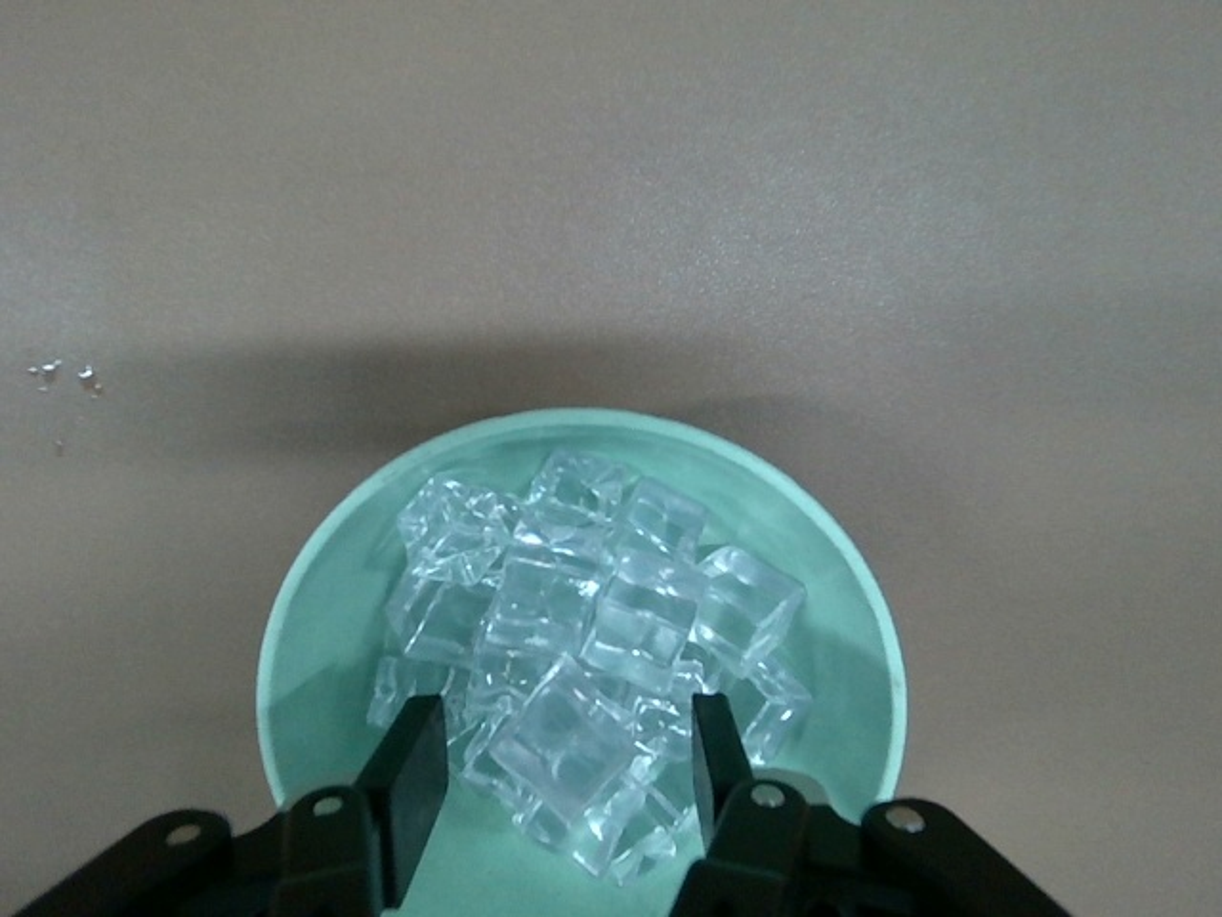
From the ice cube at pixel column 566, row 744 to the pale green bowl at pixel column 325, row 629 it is 2.5 inches.
